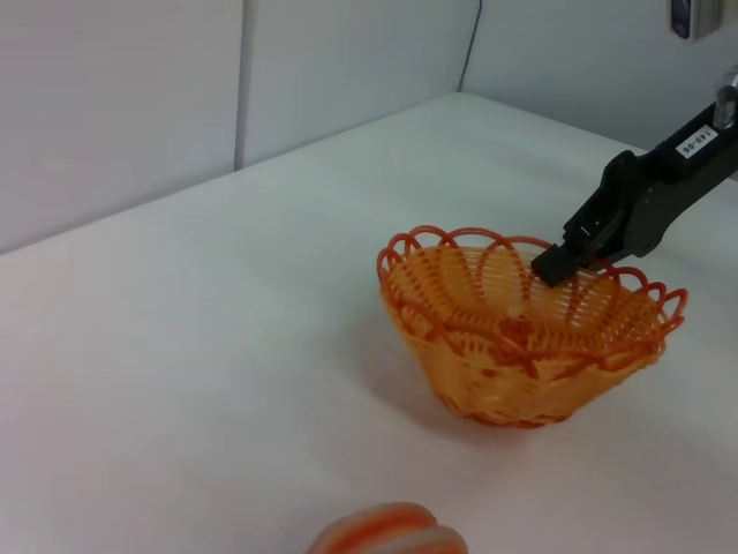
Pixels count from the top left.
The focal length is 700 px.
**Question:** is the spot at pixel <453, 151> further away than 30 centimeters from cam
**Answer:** Yes

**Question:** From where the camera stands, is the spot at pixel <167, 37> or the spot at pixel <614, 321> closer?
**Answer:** The spot at pixel <614, 321>

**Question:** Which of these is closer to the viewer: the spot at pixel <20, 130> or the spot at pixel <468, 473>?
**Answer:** The spot at pixel <468, 473>

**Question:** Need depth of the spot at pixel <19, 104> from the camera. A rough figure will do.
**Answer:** 37 centimeters

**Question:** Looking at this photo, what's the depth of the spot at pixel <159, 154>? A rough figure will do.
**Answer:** 48 centimeters

